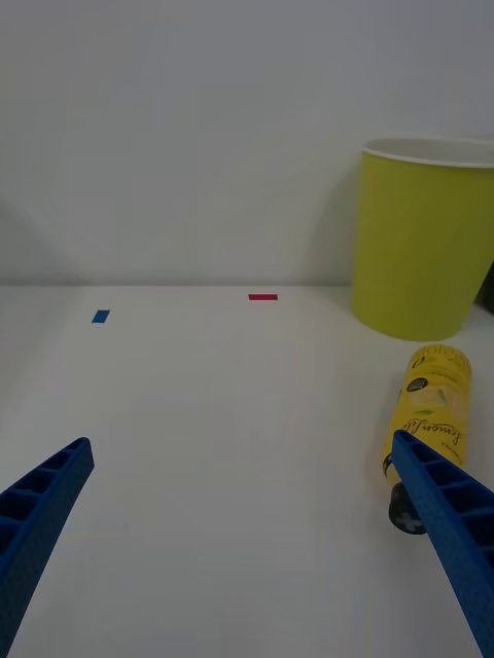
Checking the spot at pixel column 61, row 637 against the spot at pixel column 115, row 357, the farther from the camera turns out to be the spot at pixel column 115, row 357.
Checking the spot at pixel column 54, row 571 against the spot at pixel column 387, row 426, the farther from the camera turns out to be the spot at pixel column 387, row 426.
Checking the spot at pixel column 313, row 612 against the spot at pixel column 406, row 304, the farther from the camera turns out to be the spot at pixel column 406, row 304.
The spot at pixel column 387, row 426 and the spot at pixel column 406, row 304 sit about 185 millimeters from each other.
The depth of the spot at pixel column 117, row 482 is 346 millimeters.
